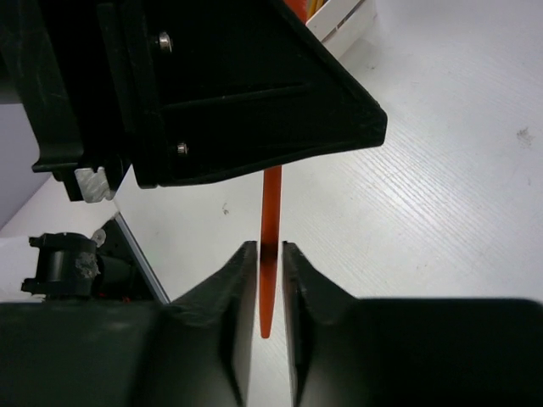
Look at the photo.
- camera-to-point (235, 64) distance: 10.0 cm.
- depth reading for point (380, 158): 39.8 cm.
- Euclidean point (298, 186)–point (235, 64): 33.4 cm.
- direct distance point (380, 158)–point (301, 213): 11.5 cm.
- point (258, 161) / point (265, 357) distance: 32.8 cm.
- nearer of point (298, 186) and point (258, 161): Point (258, 161).
